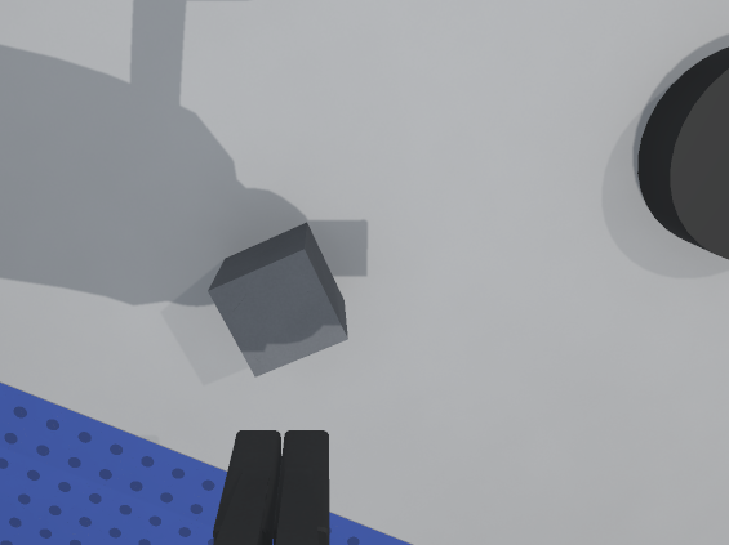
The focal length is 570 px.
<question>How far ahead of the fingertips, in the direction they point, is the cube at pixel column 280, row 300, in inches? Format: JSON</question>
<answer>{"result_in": 2.1}</answer>
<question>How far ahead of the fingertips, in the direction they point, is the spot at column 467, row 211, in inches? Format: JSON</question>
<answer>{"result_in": 3.4}</answer>
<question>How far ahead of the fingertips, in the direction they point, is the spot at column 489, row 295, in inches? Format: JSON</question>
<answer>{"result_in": 3.4}</answer>
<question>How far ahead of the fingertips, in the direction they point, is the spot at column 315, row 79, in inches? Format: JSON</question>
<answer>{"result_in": 3.4}</answer>
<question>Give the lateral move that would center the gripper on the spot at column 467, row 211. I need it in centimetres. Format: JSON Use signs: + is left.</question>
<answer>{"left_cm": -5.8}</answer>
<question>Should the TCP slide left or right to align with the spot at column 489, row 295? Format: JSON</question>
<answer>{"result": "right"}</answer>
